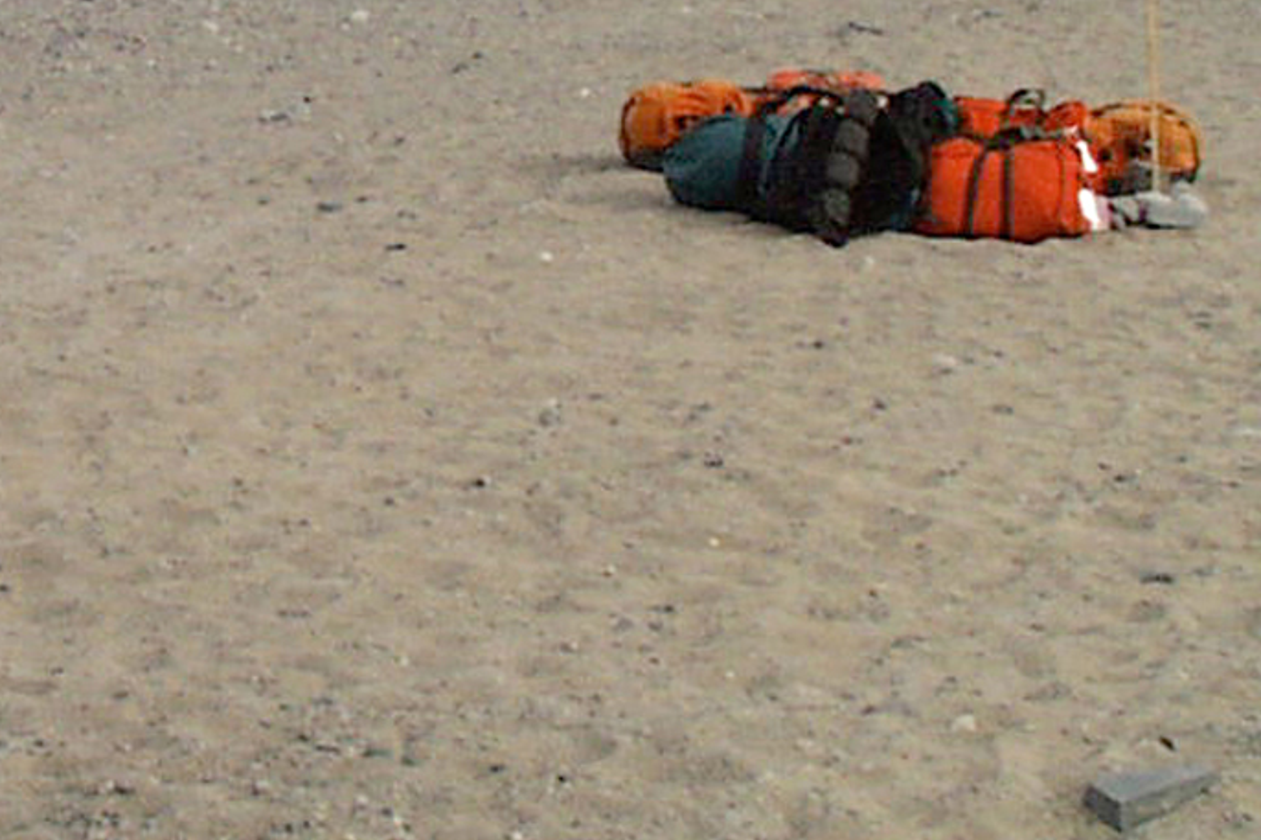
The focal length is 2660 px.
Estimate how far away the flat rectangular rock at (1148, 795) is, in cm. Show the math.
Opposite edges: (1081, 799), (1212, 786)
True span ≈ 21.8 cm
Span in the image = √((1212 - 1081)² + (799 - 786)²) = 132 px
Distance from the camera = focal length × true span / span in the image = 2660 × 21.8 / 132 = 439.3 cm
